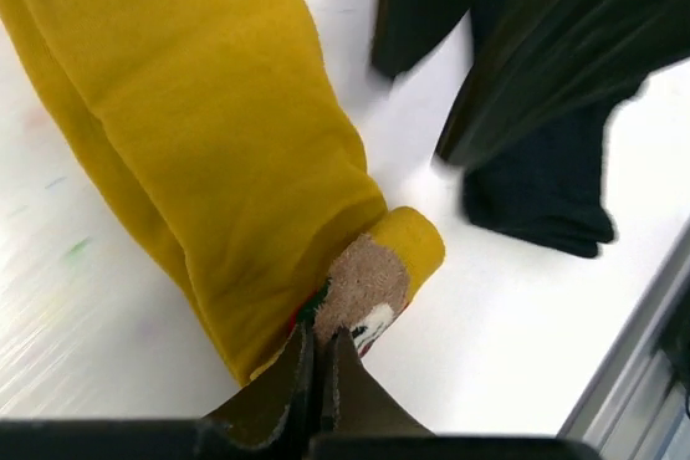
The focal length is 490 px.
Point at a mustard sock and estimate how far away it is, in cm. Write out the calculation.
Position in the image: (224, 139)
Edges: (107, 203), (327, 77)
Apparent size = sqrt((327 - 107)^2 + (203 - 77)^2) = 254 px
True size: about 8.2 cm
Distance = focal length * true size / apparent size = 490 * 8.2 / 254 = 15.8 cm
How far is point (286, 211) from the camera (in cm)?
15.7
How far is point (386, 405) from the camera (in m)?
0.09
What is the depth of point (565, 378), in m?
0.25
